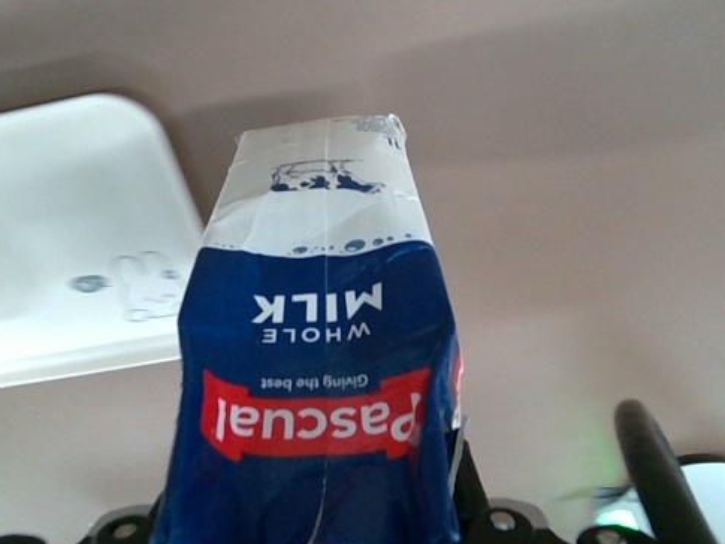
Straight-line distance, the spot at (165, 50) to the milk seen at (320, 371): 27.9 cm.
From where the picture was taken, the milk seen at (320, 371) is about 13.3 cm away.
The range from the camera to the tray seen at (36, 235) is 41.1 cm.
Judging by eye, the spot at (103, 428) is 54.5 cm from the camera.
